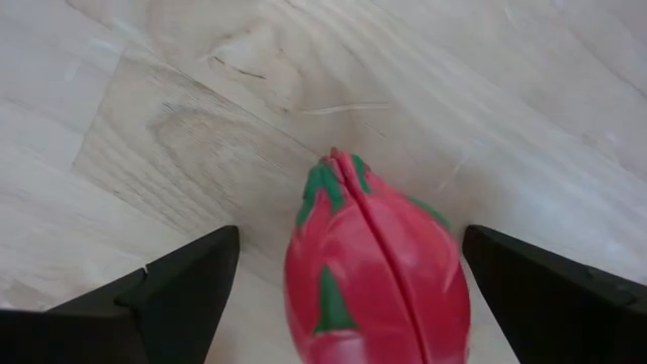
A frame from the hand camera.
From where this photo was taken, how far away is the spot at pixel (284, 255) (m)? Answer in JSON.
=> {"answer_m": 0.113}
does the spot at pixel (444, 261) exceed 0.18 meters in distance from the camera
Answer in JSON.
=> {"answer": false}
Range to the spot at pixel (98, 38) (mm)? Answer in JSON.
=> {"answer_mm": 100}
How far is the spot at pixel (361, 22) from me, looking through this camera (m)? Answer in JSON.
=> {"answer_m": 0.097}
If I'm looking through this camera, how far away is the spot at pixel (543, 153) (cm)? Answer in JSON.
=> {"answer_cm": 10.4}
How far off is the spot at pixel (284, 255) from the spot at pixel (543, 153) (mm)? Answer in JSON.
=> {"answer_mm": 91}
